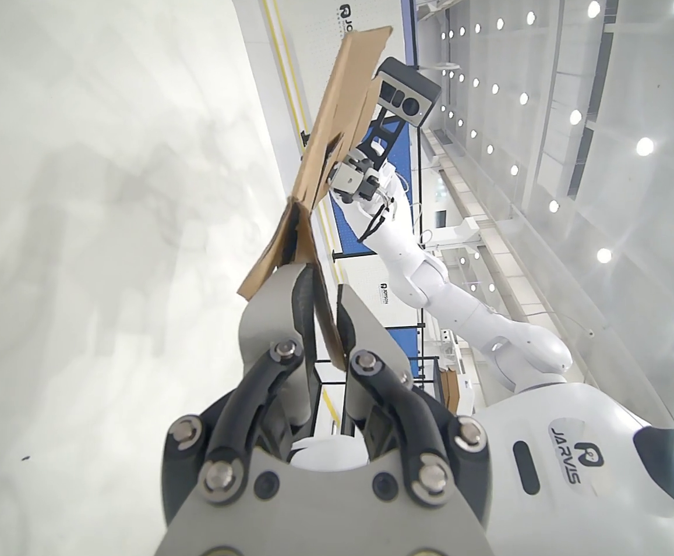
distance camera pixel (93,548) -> It's about 17.2 cm away.
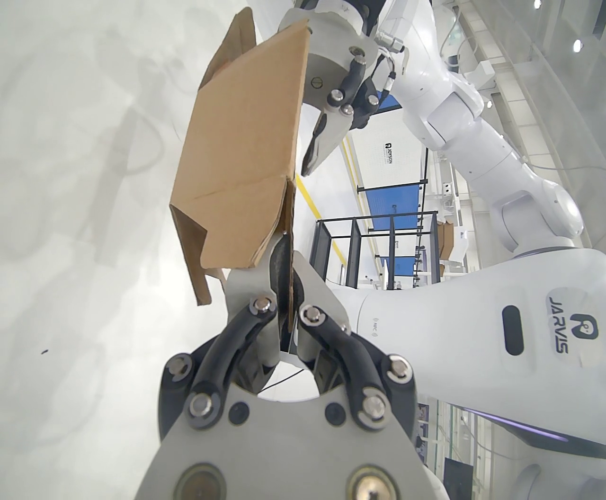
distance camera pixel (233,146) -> It's about 12.7 cm away.
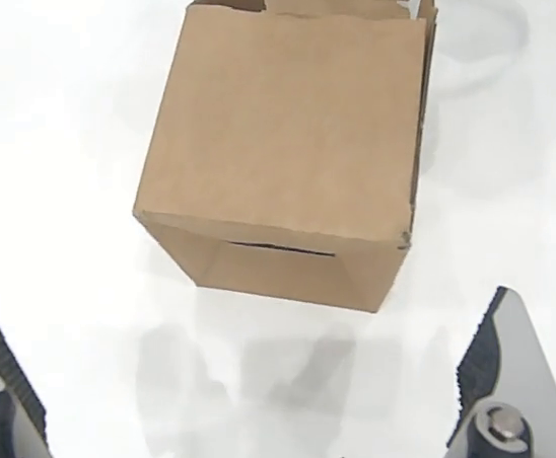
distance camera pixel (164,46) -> It's about 27.0 cm away.
